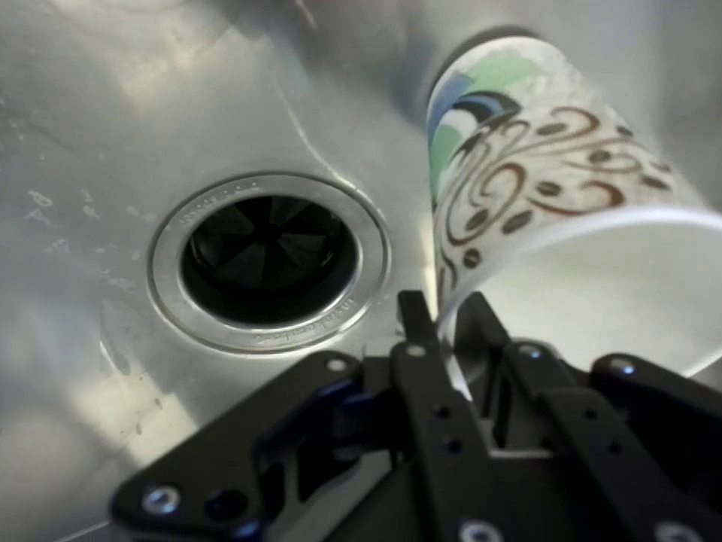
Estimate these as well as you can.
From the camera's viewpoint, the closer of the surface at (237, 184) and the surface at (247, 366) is the surface at (237, 184).
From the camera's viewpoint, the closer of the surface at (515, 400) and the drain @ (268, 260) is the surface at (515, 400).
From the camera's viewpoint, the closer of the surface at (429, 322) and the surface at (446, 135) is the surface at (429, 322).
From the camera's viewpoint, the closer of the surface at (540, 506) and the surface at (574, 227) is the surface at (540, 506).
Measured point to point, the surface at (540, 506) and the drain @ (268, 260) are 24 centimetres apart.
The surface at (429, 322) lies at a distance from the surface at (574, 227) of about 4 centimetres.
